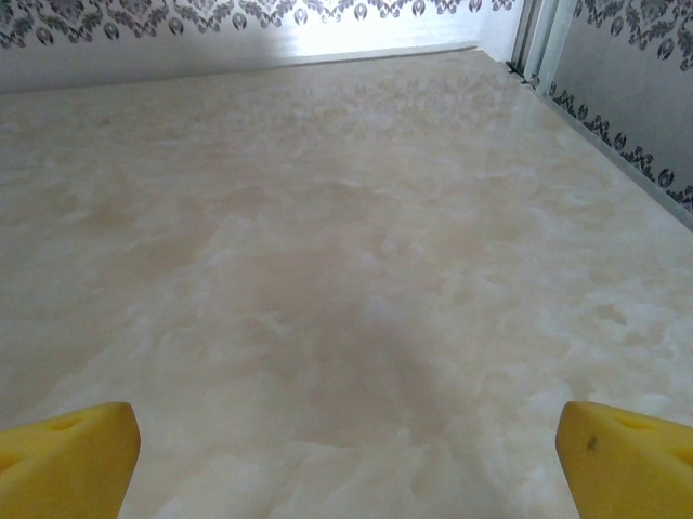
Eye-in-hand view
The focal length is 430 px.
lens-to-surface at (132, 50) distance ... 41.0 cm
the surface at (652, 119) camera range ... 34.4 cm
the surface at (622, 265) depth (from camera) ... 22.2 cm
the surface at (661, 82) depth value ... 33.2 cm
true distance the surface at (652, 119) to the surface at (596, 498) ... 36.8 cm
farther item, the surface at (426, 24) vs the surface at (596, 498) ... the surface at (426, 24)
dist the surface at (132, 50) to the surface at (661, 82) ... 46.7 cm
the surface at (402, 357) observed depth ... 18.7 cm
